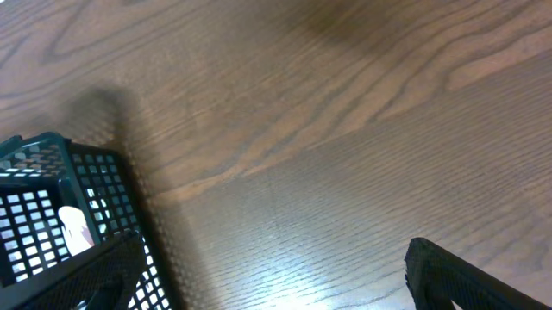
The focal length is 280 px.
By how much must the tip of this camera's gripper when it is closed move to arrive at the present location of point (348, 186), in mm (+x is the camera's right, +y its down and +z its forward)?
(76, -2, 188)

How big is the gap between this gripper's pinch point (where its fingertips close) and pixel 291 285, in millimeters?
227

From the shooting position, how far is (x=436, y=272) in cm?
7.8

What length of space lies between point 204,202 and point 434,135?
0.813 feet

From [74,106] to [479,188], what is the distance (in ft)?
1.527

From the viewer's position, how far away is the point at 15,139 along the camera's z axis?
0.258 m

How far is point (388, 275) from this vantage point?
0.275m

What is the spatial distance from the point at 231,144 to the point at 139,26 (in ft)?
0.609

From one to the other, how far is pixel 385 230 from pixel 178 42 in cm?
30.5

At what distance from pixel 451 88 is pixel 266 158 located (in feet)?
0.633

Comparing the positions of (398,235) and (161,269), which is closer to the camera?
(398,235)

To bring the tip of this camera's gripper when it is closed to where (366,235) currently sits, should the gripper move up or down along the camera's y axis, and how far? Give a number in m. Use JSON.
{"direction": "down", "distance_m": 0.047}

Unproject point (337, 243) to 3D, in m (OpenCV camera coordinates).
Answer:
(0.066, 0.092, 0.285)

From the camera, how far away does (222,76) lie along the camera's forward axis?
0.312 meters

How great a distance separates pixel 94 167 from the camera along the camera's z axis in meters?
0.284

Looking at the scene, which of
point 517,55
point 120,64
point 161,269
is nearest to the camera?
point 517,55

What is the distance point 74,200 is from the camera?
13.69 inches

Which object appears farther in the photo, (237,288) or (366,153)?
(237,288)

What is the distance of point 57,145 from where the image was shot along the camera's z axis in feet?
0.862

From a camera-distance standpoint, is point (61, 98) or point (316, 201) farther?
point (61, 98)

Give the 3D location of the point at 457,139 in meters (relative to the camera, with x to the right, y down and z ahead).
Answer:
(0.174, -0.013, 0.262)

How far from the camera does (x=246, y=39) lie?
1.004ft

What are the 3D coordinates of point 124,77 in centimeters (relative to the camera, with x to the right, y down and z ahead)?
(-18.1, -9.3, 33.8)

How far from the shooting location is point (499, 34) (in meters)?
0.254

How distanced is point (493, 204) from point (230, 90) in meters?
0.282

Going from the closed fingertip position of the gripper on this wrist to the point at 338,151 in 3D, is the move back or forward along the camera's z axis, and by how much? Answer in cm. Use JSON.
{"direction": "forward", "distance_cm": 19.1}

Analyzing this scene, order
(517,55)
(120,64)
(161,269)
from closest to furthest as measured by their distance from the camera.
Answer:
(517,55)
(161,269)
(120,64)
